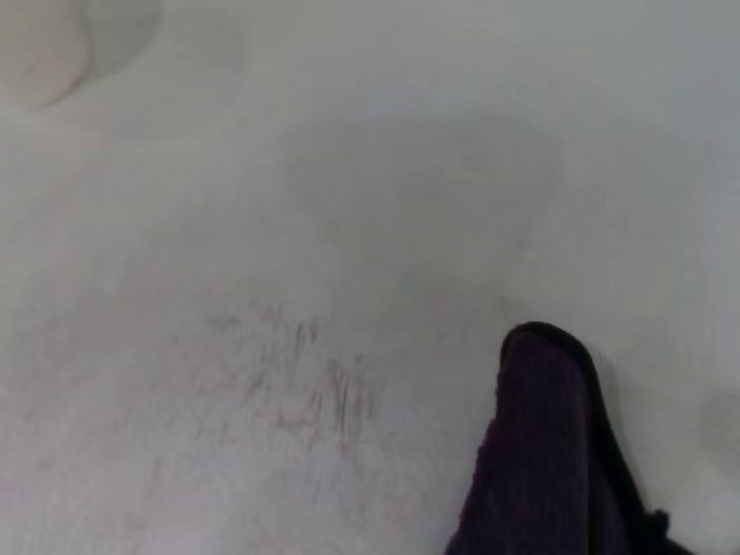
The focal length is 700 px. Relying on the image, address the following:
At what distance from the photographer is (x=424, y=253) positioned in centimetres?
27.0

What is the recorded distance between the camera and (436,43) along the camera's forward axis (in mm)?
309

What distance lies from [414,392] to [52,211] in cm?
17.0

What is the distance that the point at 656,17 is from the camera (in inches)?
12.07

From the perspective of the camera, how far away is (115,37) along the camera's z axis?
12.89 inches

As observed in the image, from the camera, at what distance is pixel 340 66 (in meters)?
0.305

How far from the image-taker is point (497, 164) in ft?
0.926

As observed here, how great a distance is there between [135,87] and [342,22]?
0.097 metres

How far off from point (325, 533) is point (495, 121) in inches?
6.80

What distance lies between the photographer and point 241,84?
306 millimetres

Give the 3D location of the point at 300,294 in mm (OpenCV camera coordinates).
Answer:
(-29, 6, 265)

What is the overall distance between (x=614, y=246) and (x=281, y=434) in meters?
0.141

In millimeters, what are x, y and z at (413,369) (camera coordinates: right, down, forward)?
(13, 32, 247)

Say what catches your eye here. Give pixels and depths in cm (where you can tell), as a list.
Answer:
- rag [544,461]
- cup [36,46]: 29.4 cm
- streaks [302,382]: 24.9 cm

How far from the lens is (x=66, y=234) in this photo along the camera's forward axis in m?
0.288
